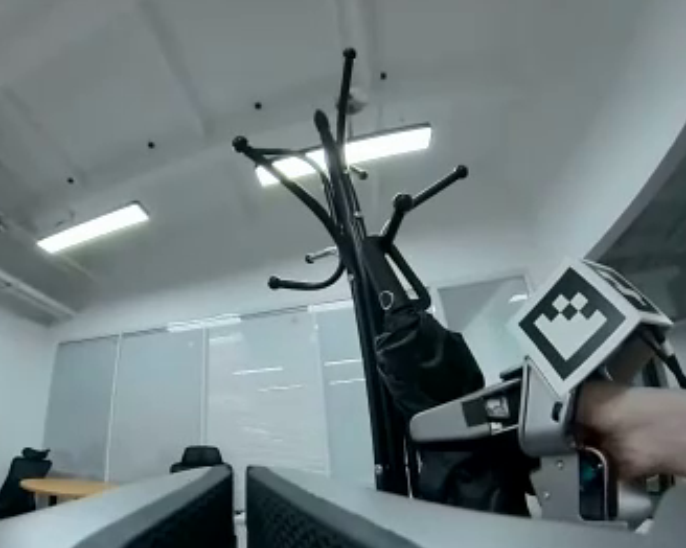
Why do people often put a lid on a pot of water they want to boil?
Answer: A lid traps heat so the water boils faster.
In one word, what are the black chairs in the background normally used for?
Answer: Sitting
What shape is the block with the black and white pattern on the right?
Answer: A cube
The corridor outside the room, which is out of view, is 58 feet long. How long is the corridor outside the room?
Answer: The corridor is 58 feet long.
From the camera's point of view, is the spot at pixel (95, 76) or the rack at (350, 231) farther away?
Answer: the spot at pixel (95, 76)
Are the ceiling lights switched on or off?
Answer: The ceiling lights are switched on.
